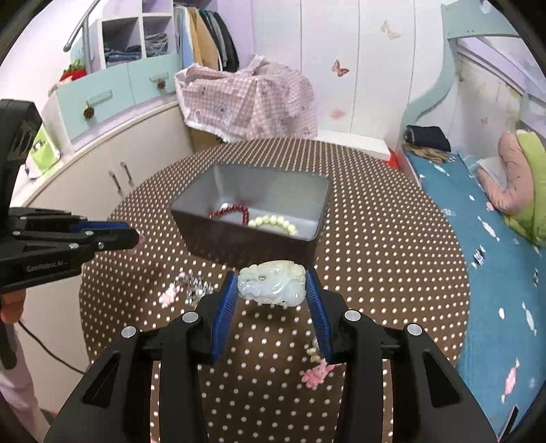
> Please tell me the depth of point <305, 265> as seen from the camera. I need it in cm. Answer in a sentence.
Point <305, 265> is at a depth of 17.4 centimetres.
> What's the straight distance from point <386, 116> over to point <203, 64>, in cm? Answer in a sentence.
The real-world distance between point <386, 116> and point <203, 64> is approximately 128.6 centimetres.
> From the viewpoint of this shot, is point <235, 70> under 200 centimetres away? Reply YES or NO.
YES
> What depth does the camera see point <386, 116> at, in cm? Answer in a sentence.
Point <386, 116> has a depth from the camera of 121.8 centimetres.
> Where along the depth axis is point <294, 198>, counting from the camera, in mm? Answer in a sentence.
Point <294, 198> is at a depth of 245 millimetres.
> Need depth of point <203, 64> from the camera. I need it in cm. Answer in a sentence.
The camera sees point <203, 64> at a depth of 91.9 centimetres.
